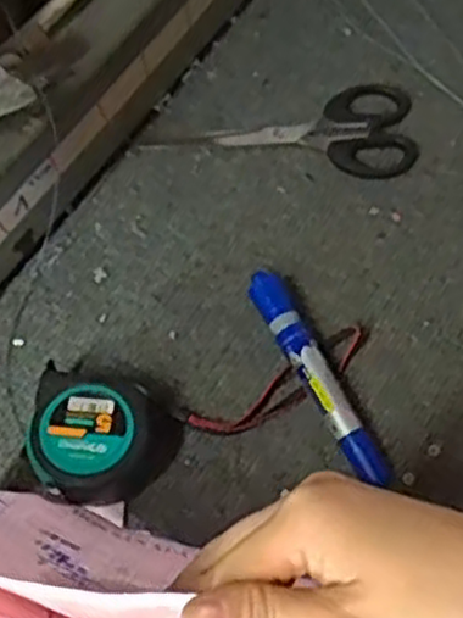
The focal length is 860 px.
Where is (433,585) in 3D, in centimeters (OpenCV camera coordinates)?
(6.5, 8.9, 27.1)

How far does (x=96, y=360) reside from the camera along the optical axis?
0.497 metres

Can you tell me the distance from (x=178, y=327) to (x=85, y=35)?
17.3cm

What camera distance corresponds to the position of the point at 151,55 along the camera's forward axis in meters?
0.534

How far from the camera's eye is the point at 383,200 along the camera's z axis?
54.1 centimetres

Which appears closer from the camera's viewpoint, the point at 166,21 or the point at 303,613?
the point at 303,613

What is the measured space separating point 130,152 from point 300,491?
12.95 inches

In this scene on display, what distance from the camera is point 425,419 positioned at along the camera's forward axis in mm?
475

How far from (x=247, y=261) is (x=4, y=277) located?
144 mm

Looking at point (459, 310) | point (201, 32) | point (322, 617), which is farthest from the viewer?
point (201, 32)

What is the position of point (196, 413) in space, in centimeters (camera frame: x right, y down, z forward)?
(-1.9, 5.9, 47.9)

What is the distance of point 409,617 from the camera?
0.271 m

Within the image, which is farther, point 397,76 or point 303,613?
point 397,76

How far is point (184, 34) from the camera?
55.9 centimetres

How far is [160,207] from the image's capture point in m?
0.542

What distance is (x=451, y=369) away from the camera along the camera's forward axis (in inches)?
19.24

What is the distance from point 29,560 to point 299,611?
137 mm

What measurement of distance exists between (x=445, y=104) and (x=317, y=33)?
10.4 centimetres

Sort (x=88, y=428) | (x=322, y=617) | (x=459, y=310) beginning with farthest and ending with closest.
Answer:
(x=459, y=310) > (x=88, y=428) > (x=322, y=617)

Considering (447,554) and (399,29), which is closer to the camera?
(447,554)

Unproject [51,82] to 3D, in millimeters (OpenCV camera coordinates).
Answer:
(-98, -124, 479)

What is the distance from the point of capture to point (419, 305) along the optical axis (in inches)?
19.95

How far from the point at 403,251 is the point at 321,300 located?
6.1 cm
